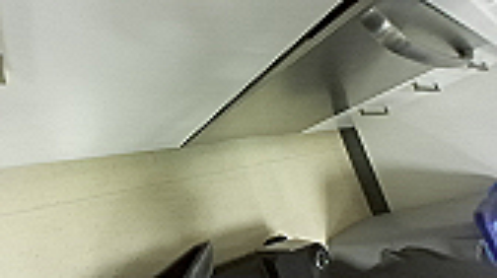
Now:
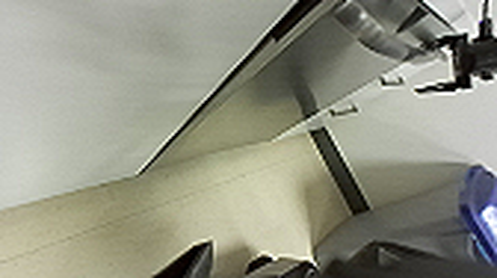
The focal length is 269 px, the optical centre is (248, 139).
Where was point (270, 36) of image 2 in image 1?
[307, 37]
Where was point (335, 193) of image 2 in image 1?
[357, 192]
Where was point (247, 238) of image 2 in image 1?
[266, 218]
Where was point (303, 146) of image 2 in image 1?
[331, 142]
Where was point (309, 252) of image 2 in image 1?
[323, 241]
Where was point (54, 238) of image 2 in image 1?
[109, 189]
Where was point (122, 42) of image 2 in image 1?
[195, 32]
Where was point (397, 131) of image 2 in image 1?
[428, 138]
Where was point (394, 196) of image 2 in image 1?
[417, 202]
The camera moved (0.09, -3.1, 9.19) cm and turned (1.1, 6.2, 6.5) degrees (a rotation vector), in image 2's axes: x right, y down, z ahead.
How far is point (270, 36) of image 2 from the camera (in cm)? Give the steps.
Match in image 1: (307, 37)
Lens distortion: small
With the camera's turn undone = (307, 37) rotated by (-1.1, -6.2, -6.5) degrees = (266, 40)
Disparity in x = 266 − 270 = -4 px, too small to triangulate
Estimated depth ≈ 38.4 cm
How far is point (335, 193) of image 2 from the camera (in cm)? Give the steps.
Match in image 1: (357, 192)
Lens distortion: small
With the camera's turn undone = (357, 192) rotated by (-1.1, -6.2, -6.5) degrees = (330, 185)
Disparity in y = 185 − 193 = -8 px, too small to triangulate
Estimated depth ≈ 155.3 cm
